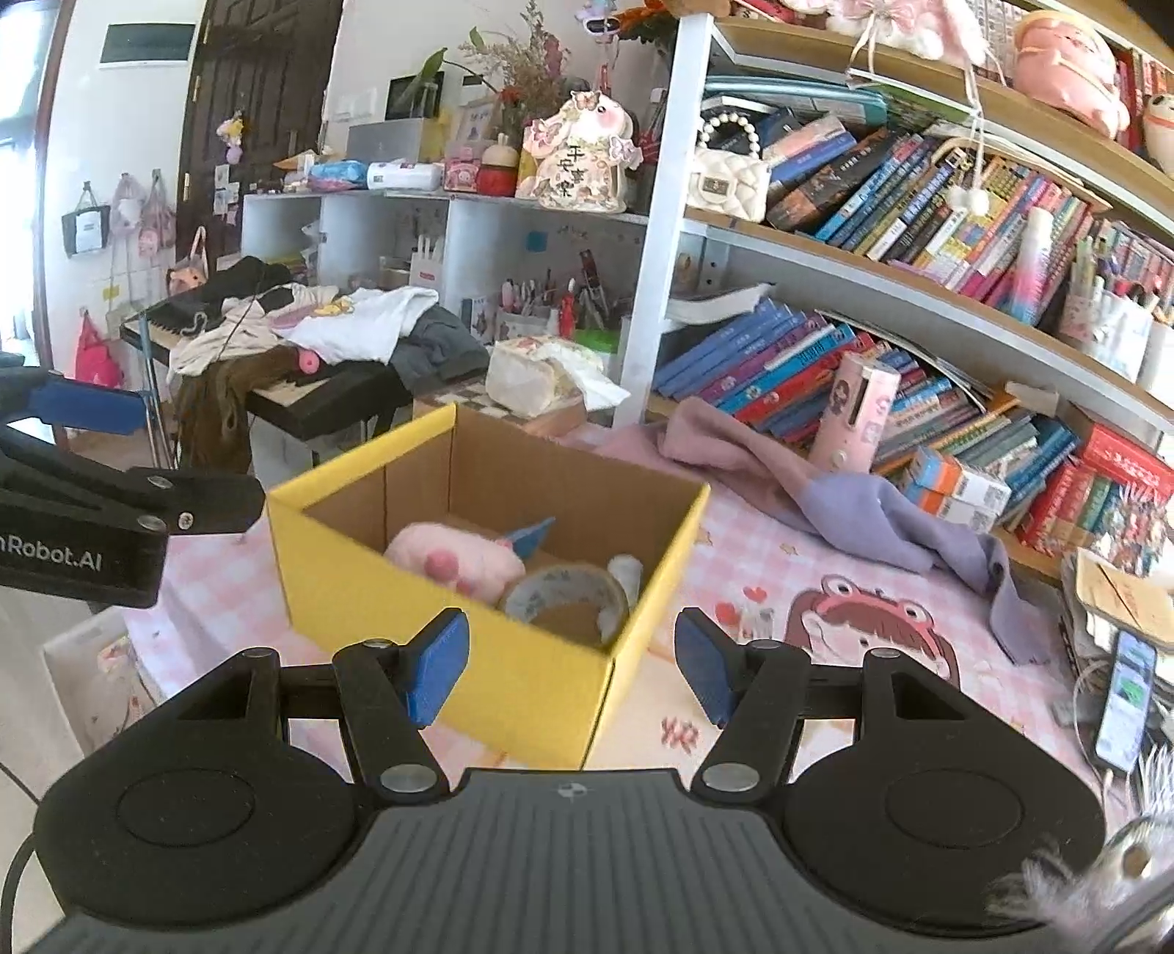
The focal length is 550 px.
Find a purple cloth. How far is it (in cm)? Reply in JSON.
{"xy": [862, 514], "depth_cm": 56.5}
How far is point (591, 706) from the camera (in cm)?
26.0
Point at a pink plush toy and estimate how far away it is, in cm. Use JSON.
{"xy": [462, 561], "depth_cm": 36.2}
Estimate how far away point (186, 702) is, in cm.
6.3
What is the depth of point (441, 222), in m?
1.170
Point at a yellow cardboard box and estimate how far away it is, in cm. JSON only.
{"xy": [536, 693], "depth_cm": 27.4}
